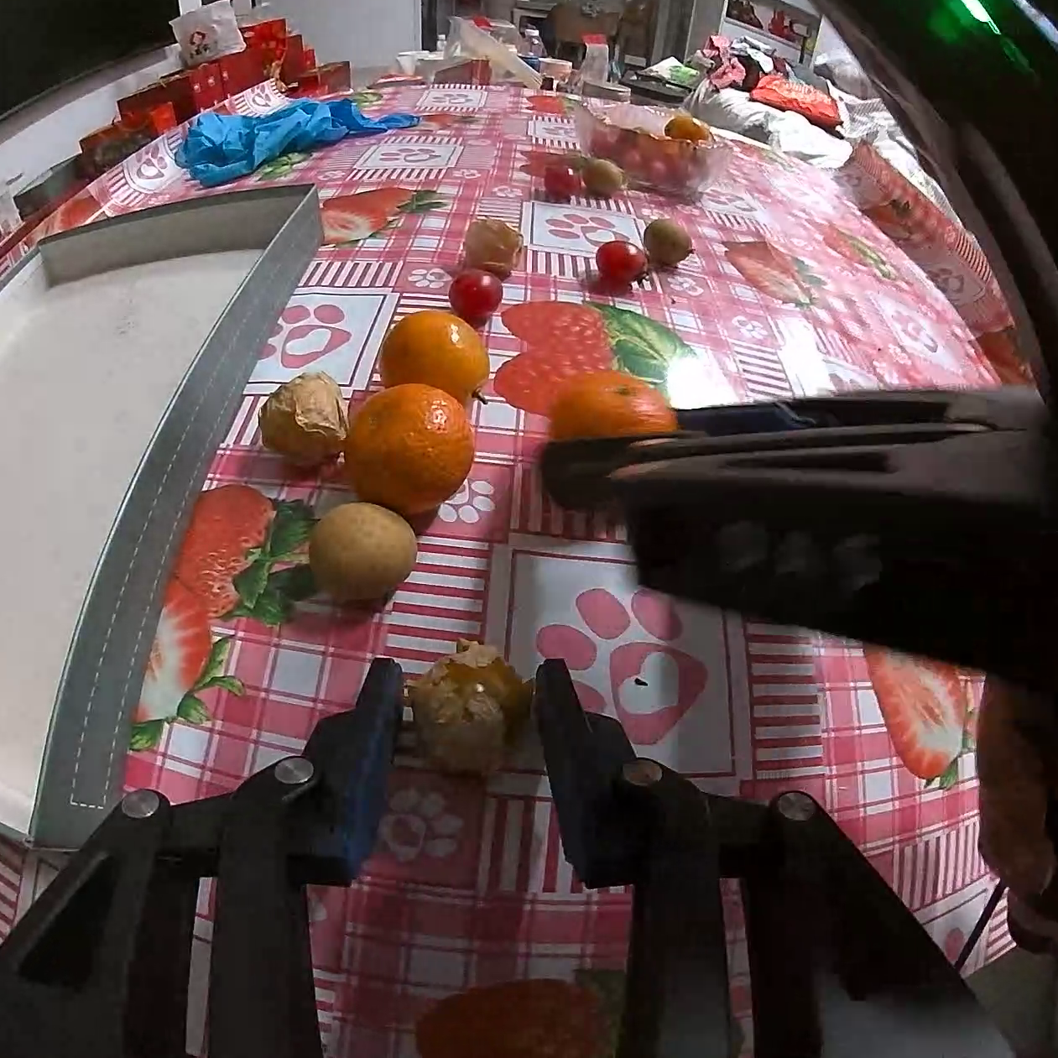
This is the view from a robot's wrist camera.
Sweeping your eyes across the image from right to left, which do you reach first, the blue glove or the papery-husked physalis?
the papery-husked physalis
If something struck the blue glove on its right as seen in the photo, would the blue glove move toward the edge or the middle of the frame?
the edge
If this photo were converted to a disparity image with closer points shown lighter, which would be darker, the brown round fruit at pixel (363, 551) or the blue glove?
the blue glove
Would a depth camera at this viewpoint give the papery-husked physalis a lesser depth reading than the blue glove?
yes
